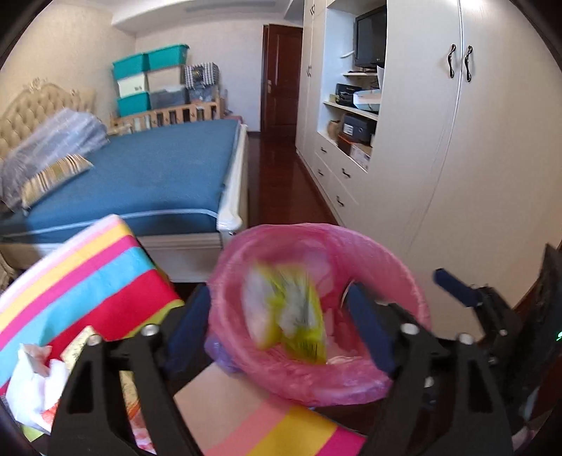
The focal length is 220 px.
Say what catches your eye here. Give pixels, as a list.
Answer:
- blurred yellow-green bag [288, 312]

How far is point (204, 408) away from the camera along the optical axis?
0.130 m

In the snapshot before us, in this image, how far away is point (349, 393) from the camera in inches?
4.81

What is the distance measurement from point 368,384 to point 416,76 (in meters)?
0.899

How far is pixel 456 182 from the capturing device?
47.1cm

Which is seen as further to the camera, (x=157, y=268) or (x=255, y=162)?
(x=255, y=162)

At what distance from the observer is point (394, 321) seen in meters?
0.080

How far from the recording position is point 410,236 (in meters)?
0.718

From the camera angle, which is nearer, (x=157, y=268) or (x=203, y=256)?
(x=157, y=268)

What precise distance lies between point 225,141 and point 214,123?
2.313ft

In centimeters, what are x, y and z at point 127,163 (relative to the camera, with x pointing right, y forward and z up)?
(-83.7, 92.4, 36.7)

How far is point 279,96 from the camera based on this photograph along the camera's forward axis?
10.166 feet

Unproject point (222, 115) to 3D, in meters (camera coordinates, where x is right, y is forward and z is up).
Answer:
(-0.857, 2.772, 1.682)

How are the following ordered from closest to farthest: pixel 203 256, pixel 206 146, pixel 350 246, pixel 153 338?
pixel 153 338 < pixel 350 246 < pixel 203 256 < pixel 206 146

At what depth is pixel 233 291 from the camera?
0.719ft

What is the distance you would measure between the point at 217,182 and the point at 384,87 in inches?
33.51

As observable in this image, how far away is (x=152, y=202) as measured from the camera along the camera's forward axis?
0.657 metres

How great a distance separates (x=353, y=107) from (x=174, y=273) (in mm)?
1506
